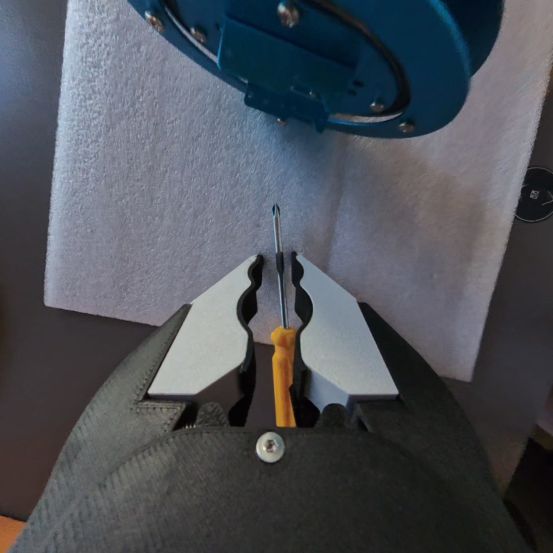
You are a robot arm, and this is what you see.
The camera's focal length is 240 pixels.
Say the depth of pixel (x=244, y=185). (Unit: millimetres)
About 151 mm.
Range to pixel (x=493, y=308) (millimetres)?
159 mm, roughly.
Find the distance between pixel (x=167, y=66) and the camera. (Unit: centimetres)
Roughly 14.5 cm.
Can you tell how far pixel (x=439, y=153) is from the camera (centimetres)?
I'd estimate 14.9 cm.
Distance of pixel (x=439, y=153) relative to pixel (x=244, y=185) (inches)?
~4.8 in
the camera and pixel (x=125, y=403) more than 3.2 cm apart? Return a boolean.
true
